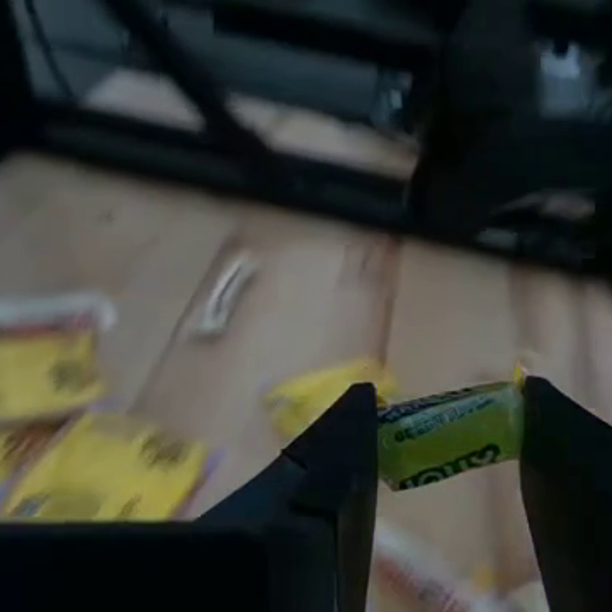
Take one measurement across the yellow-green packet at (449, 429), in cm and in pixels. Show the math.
Real span ≈ 1.4 cm
Endpoints: (442, 395), (459, 471)
Apparent span = √((459 - 442)² + (471 - 395)²) = 78 px
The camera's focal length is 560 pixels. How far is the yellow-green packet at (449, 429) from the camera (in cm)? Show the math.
Distance from the camera = focal length · real span / apparent span = 560 · 1.4 / 78 = 10.1 cm
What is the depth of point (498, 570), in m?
0.284
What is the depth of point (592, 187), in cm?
17.2
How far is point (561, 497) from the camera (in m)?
0.078
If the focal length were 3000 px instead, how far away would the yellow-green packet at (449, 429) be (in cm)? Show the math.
Distance from the camera = focal length · real span / apparent span = 3000 · 1.4 / 78 = 53.8 cm
